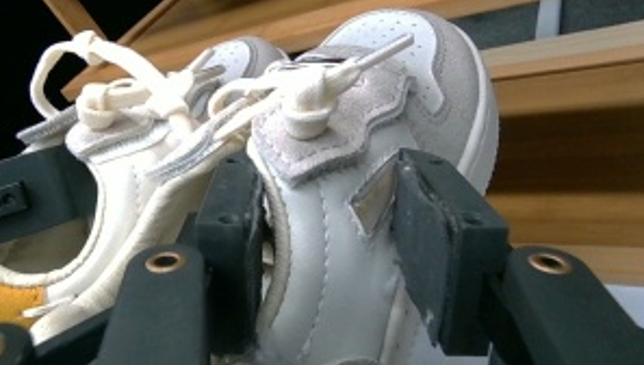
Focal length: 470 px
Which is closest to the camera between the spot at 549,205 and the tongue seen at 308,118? That would be the tongue seen at 308,118.
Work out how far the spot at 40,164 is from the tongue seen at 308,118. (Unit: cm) Looks like 8.4 cm.
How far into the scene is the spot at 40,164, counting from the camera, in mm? Its depth is about 128 mm.
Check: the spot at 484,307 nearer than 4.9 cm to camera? no
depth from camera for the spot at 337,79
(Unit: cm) 9.9 cm, roughly.
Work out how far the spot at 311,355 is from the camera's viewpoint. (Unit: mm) Estimated at 89 mm.
